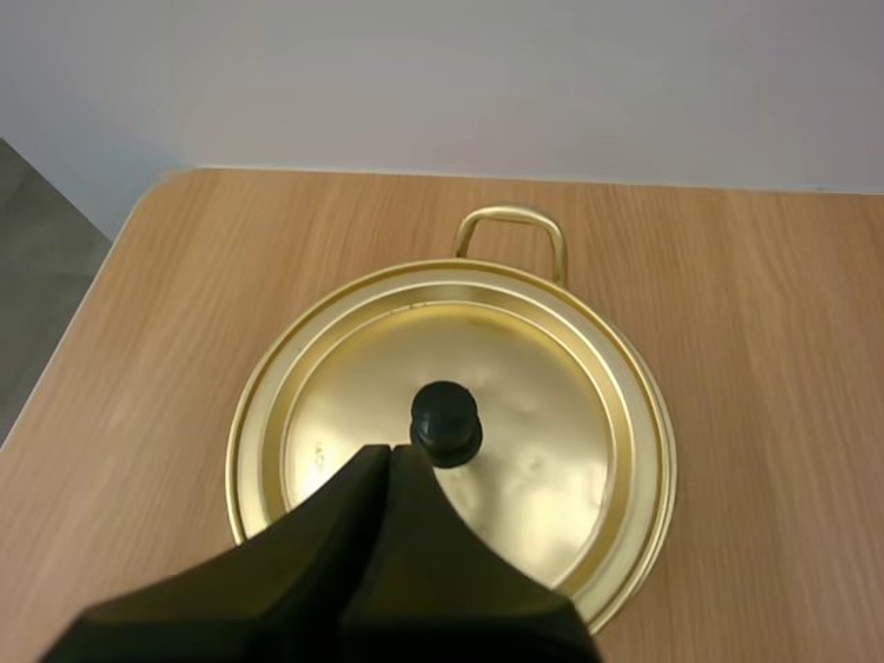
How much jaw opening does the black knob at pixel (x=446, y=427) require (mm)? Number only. 24
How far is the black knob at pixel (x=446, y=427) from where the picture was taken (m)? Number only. 0.186
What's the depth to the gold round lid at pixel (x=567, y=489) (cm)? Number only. 20.0
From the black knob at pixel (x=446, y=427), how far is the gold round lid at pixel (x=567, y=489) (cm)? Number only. 5.4
